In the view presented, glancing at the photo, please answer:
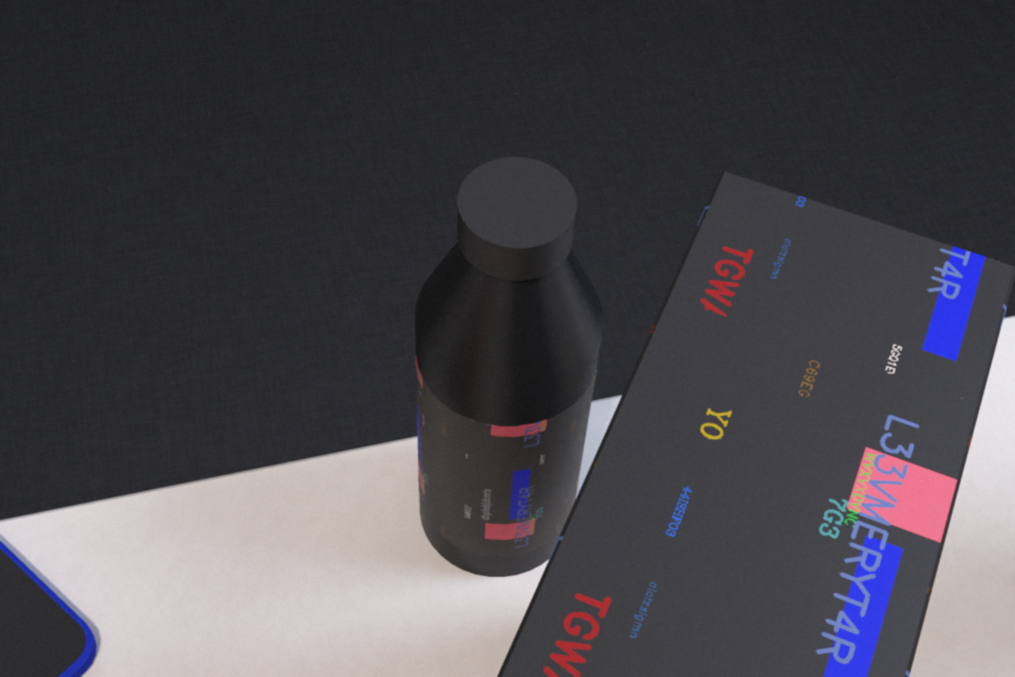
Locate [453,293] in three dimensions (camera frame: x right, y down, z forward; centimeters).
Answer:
(-1.4, -1.2, 37.3)

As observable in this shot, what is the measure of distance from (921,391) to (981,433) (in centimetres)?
26.7

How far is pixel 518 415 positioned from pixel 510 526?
0.213 ft

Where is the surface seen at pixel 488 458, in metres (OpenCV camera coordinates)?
(-0.006, 0.035, 0.408)

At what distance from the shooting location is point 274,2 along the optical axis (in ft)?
5.158

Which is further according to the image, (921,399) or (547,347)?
(547,347)

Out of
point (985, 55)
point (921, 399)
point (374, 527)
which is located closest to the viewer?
point (921, 399)

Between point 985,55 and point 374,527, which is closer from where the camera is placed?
point 374,527

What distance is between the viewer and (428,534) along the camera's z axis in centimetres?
47.5

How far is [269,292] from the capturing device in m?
1.342

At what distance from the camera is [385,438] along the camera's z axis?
125.5 cm

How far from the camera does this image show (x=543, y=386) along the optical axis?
38.1cm

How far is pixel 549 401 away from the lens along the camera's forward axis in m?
0.388

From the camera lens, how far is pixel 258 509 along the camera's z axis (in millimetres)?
482

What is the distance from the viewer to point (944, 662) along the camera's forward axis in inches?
18.11

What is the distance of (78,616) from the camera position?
0.450 meters

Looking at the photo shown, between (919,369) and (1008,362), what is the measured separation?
0.286 meters

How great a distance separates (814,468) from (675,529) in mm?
29

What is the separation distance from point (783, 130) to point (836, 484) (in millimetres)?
1285

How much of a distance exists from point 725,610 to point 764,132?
1.299 meters

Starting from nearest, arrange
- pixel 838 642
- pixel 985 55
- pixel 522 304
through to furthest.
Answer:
1. pixel 838 642
2. pixel 522 304
3. pixel 985 55

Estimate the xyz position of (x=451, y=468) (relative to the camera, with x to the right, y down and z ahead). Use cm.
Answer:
(-1.7, 3.9, 42.2)
